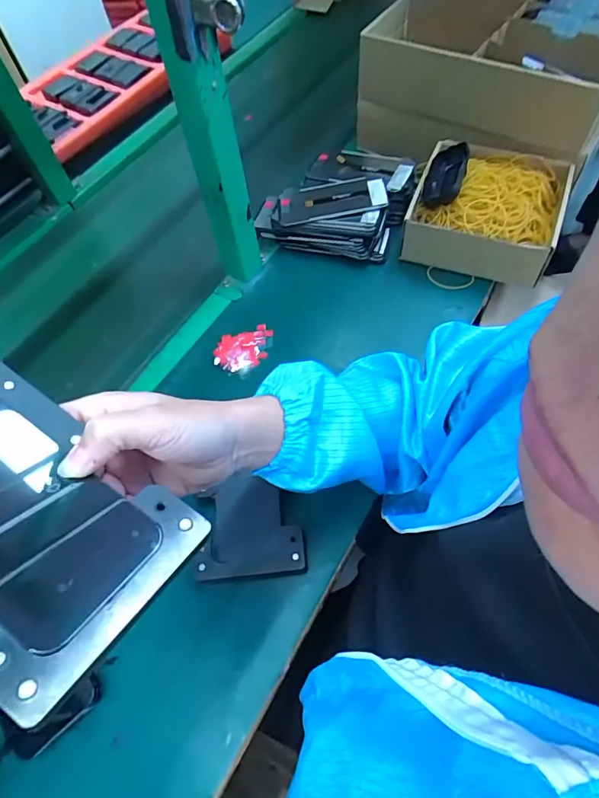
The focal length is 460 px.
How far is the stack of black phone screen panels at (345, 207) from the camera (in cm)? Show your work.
Endpoints: (261, 207), (407, 207)
Real size ≈ 22.5 cm
Size in pixels = 407 - 261 = 146 px
Depth = focal length * real size / size in pixels = 460 * 22.5 / 146 = 70.9 cm
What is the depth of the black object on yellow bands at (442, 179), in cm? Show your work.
Endpoints: (457, 143), (434, 208)
Real size ≈ 9.6 cm
Size in pixels = sqrt((457 - 434)^2 + (208 - 143)^2) = 69 px
Depth = focal length * real size / size in pixels = 460 * 9.6 / 69 = 64.0 cm
